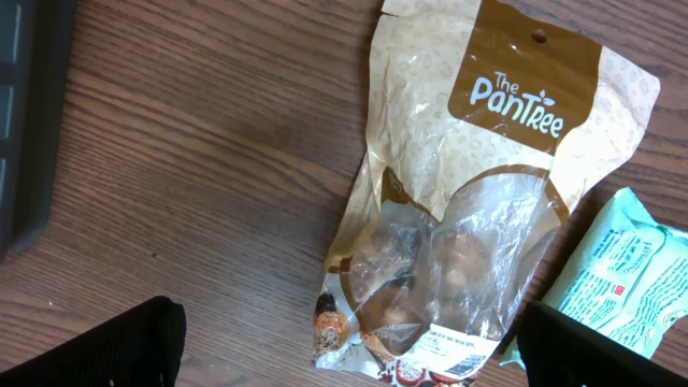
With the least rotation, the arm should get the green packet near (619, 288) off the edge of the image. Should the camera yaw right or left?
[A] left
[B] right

[A] left

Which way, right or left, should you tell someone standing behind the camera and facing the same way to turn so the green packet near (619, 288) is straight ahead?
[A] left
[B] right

[B] right

